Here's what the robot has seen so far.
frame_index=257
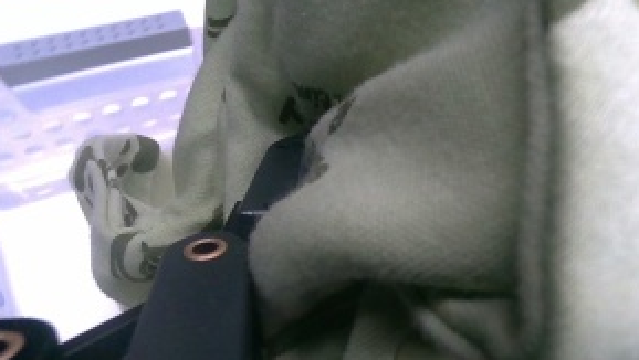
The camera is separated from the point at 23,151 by 0.257 meters.
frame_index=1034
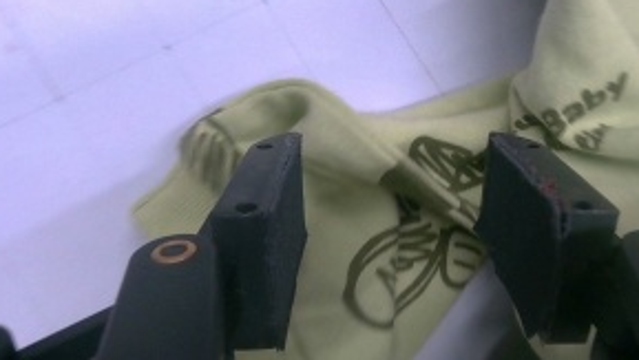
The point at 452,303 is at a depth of 0.130 meters.
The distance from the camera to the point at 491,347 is 0.130 meters.
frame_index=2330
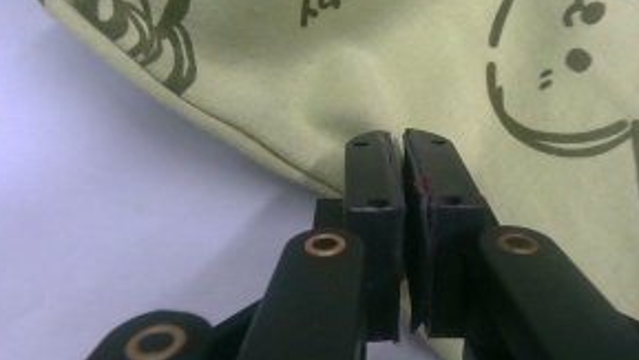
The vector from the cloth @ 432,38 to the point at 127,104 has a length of 0.074 meters.
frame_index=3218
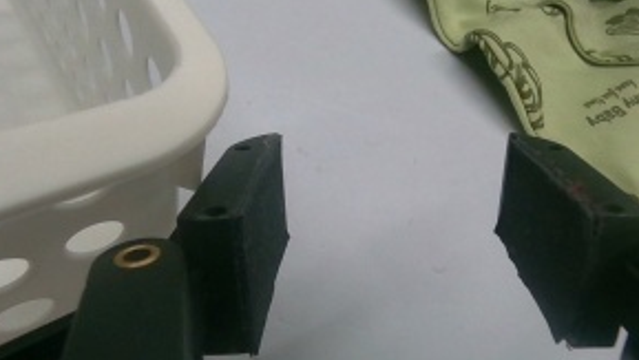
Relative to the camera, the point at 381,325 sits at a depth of 0.133 meters.
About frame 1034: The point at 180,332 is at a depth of 0.062 meters.
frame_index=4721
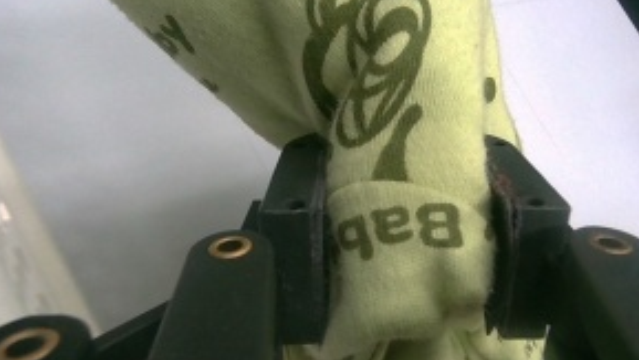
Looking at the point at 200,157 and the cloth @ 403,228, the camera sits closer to the cloth @ 403,228.
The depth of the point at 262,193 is 0.245 meters.
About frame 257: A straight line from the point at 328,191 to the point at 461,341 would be 0.027 meters long.
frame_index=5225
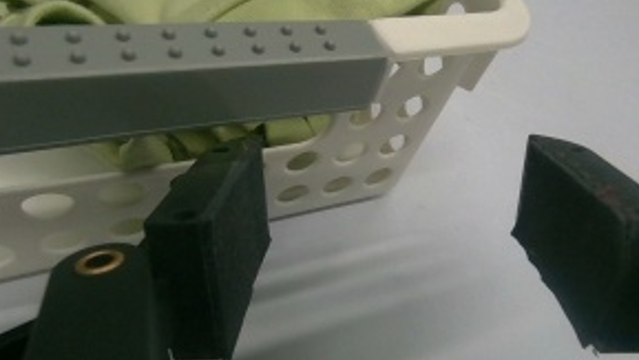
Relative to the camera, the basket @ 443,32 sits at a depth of 0.095 meters.
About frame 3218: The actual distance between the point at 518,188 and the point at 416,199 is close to 0.070 meters.
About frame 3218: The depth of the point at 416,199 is 0.165 meters.
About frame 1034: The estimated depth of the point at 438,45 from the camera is 0.144 meters.
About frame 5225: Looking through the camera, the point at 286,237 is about 0.146 meters away.
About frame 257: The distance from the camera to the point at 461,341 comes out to 0.059 meters.
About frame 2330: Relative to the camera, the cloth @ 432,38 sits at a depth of 0.119 meters.
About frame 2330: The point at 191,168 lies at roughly 0.111 meters from the camera.
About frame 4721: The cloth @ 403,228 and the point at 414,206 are 0.004 meters apart.
